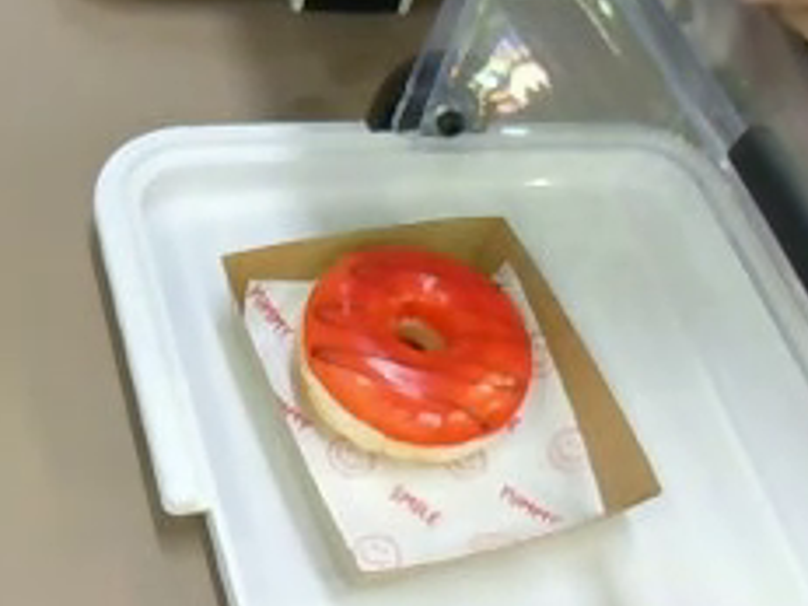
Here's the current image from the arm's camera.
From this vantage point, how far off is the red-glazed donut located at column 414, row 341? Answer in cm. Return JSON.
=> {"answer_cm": 47.8}
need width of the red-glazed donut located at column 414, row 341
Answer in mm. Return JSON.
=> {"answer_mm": 90}
